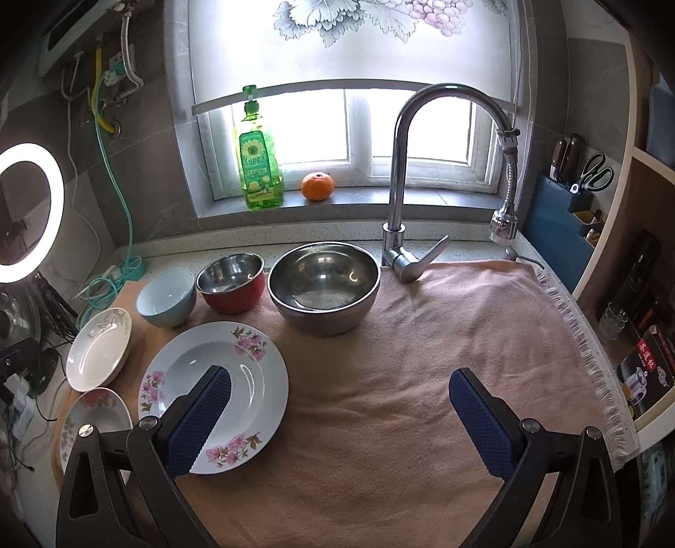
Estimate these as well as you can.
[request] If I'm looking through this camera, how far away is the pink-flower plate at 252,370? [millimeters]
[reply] Roughly 287 millimeters
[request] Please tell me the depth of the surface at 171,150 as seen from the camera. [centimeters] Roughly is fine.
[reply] Roughly 43 centimeters
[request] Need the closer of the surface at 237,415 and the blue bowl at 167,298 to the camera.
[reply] The surface at 237,415
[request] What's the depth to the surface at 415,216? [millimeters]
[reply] Roughly 554 millimeters
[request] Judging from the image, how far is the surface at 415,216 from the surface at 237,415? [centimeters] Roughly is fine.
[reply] Roughly 52 centimeters
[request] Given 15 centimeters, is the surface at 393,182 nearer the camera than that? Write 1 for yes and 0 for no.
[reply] 0
